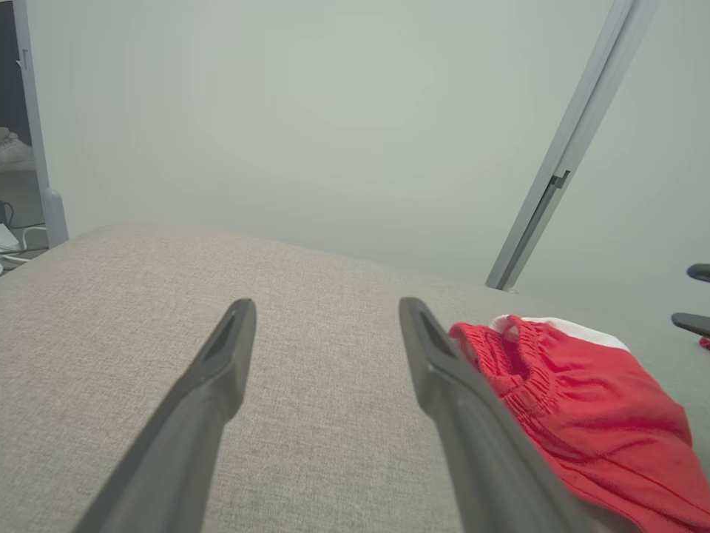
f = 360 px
How much distance separates the camera from the garment at pixel [587, 414] in cm? A rough figure will do.
I'd say 22 centimeters.
How much distance separates the camera from pixel [97, 221] in cm? A rough figure will do.
I'd say 70 centimeters.
How much distance separates the camera from pixel [622, 141] in cm? A rough figure will do.
I'd say 64 centimeters.
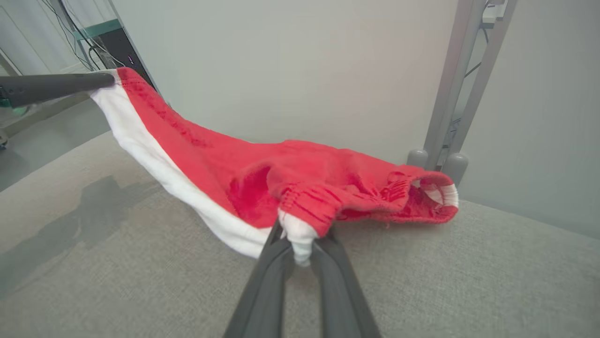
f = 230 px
How much distance separates the camera from pixel [102, 49] in cm? A rough figure will do.
I'd say 101 centimeters.
How much distance separates the camera from pixel [292, 14] in cm? A rough figure will do.
I'd say 41 centimeters.
How much distance separates the camera from pixel [317, 109] in cm? A rough figure will do.
I'd say 52 centimeters.
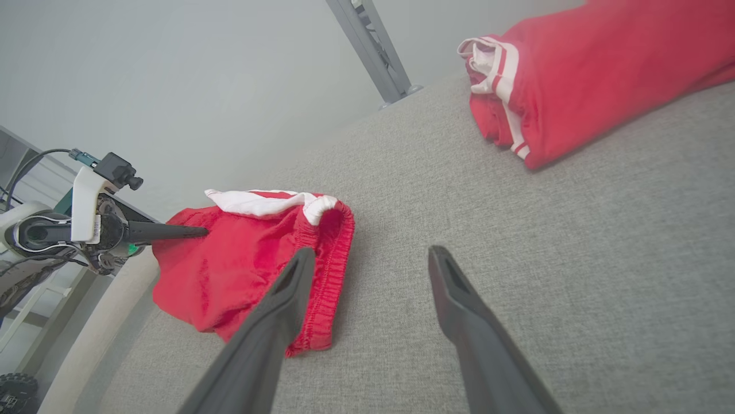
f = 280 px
How much distance separates the camera from the grey metal post at pixel [373, 48] in cm? A rough figure will do.
I'd say 54 centimeters.
How much distance separates the camera from the plain pale wall at pixel [200, 68] in cm? A rough figure will do.
I'd say 59 centimeters.
How much distance separates the camera from pixel [233, 81] in cm? A rough figure will do.
I'd say 60 centimeters.
